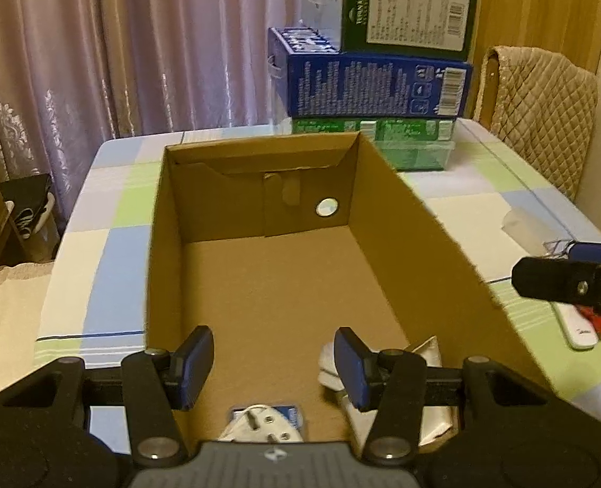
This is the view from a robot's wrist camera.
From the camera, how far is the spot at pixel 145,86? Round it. 133 cm
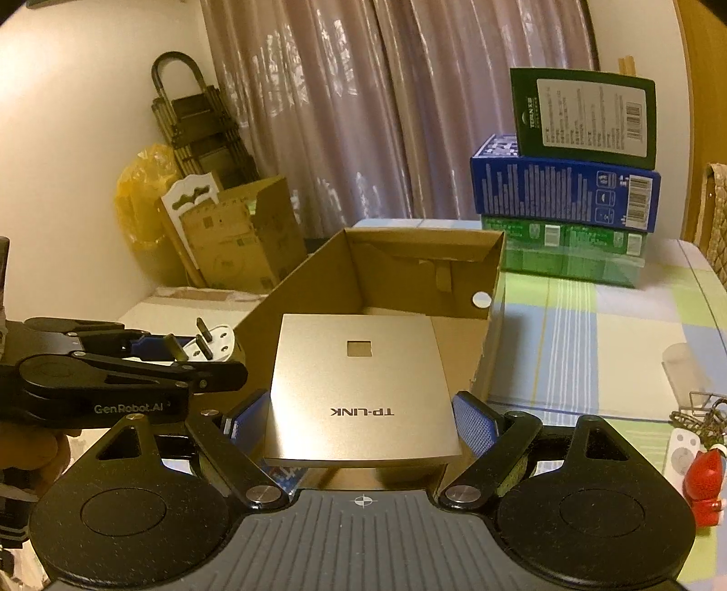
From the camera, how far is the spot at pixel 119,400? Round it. 11 cm
